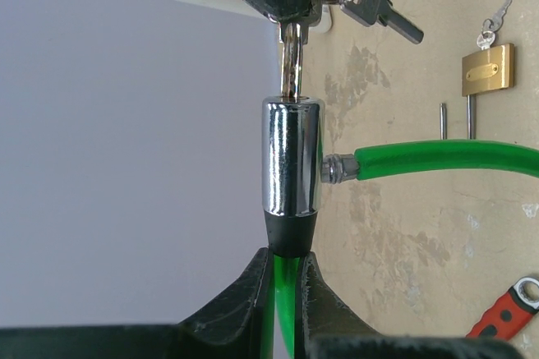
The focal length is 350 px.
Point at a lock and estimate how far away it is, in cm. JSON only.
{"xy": [486, 65], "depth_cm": 38.1}
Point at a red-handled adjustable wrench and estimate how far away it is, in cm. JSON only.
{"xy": [515, 308], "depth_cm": 37.5}
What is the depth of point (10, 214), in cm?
58.9
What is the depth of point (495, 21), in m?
0.383
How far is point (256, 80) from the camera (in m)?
0.824
